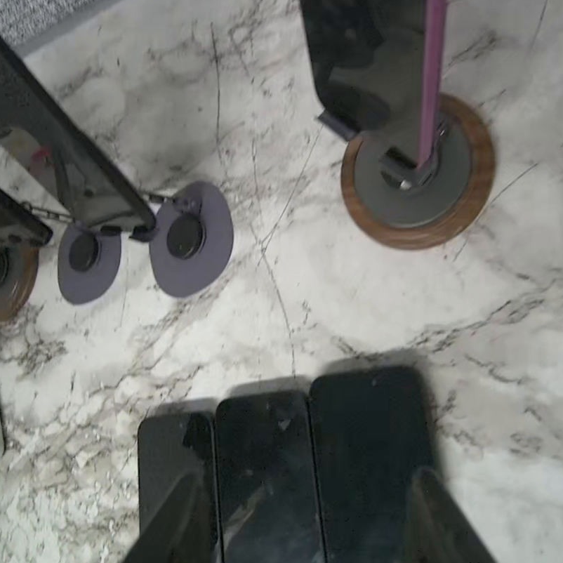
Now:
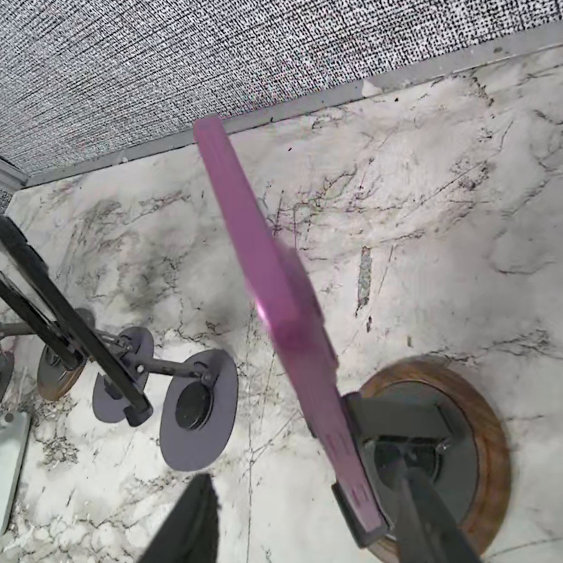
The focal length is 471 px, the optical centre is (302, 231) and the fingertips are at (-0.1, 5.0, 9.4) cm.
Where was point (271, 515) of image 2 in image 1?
[297, 277]
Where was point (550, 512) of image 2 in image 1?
[528, 150]
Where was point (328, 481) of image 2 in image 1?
[342, 222]
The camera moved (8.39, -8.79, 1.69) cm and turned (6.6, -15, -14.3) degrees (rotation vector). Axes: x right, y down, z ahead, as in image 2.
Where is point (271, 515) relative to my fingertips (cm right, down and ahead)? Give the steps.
Same point in image 1: (297, 277)
Lens distortion: small, but non-square pixels can throw off triangulation
Estimated depth ≈ 28.3 cm
Right of the camera ≈ -1.9 cm
Down from the camera ≈ 16.0 cm
Offset = (right, down, depth) − fingertips = (-1.9, 16.0, 28.3) − (-0.1, 5.0, 9.4) = (-1.8, 11.0, 18.9) cm
Would closing now pinch that exact spot? no
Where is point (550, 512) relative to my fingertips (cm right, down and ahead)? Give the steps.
Same point in image 1: (528, 150)
Lens distortion: small, but non-square pixels can throw off triangulation
Estimated depth ≈ 20.2 cm
Right of the camera ≈ 10.7 cm
Down from the camera ≈ 11.3 cm
Offset = (right, down, depth) − fingertips = (10.7, 11.3, 20.2) − (-0.1, 5.0, 9.4) = (10.8, 6.3, 10.8) cm
Would closing now pinch that exact spot? no
